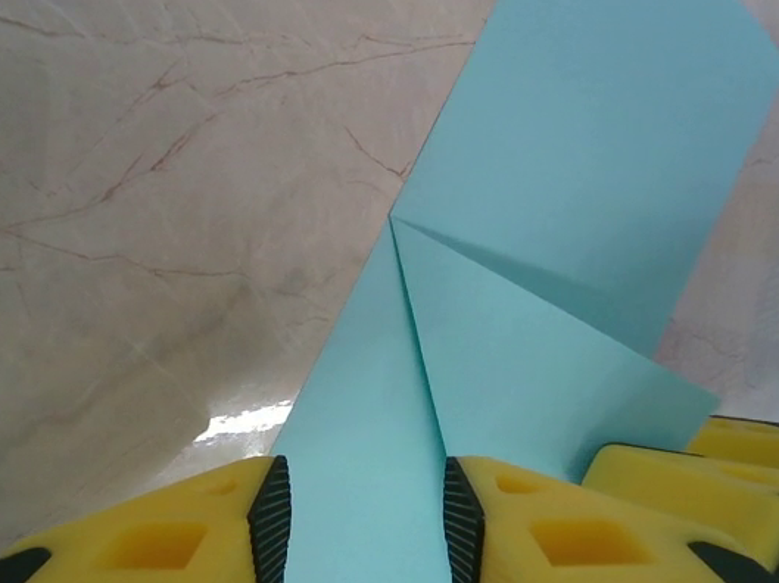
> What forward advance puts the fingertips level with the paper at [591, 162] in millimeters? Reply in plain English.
Depth-wise, along the approach, the paper at [591, 162] lies in front of the fingers by 83 millimetres.
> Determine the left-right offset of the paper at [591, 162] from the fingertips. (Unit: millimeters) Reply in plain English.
To line the gripper up with the paper at [591, 162], it needs to move 61 millimetres to the right.
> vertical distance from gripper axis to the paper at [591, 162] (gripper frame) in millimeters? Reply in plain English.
The vertical component of the paper at [591, 162]'s offset from the gripper axis, in the wrist image, is 30 millimetres up.
